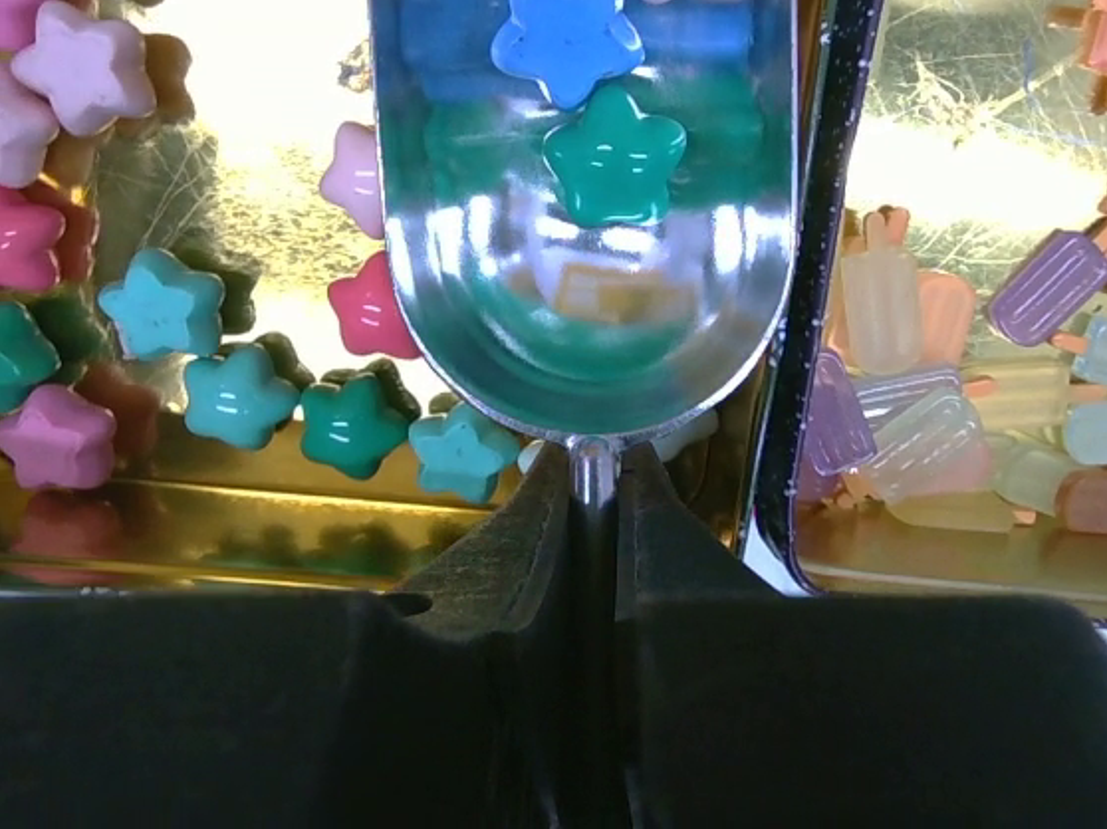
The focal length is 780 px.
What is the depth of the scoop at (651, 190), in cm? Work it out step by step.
Actual size ≈ 6.1 cm
Edge pixels: (383, 190), (796, 190)
Size in the image = 796 − 383 = 413 px
Distance from the camera = focal length × actual size / size in the image = 780 × 6.1 / 413 = 11.5 cm
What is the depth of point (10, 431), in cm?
16.3
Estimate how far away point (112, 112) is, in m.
0.149
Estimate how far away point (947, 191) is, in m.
0.168
